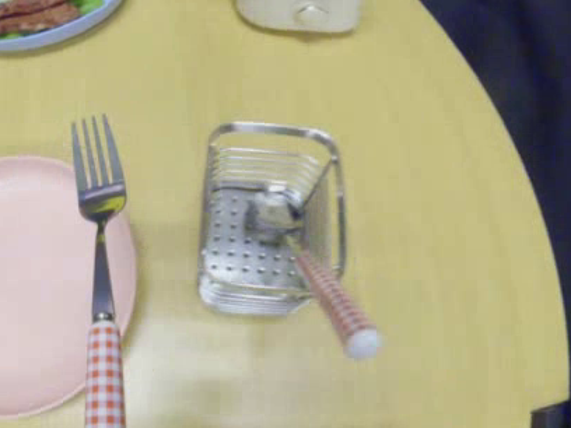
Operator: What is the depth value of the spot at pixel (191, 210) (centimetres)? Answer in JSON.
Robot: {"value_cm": 33.5}
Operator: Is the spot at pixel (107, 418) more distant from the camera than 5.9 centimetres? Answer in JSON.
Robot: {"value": true}
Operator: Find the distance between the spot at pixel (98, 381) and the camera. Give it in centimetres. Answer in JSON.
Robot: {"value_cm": 12.5}
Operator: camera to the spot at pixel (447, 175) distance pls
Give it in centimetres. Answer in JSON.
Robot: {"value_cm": 39.2}
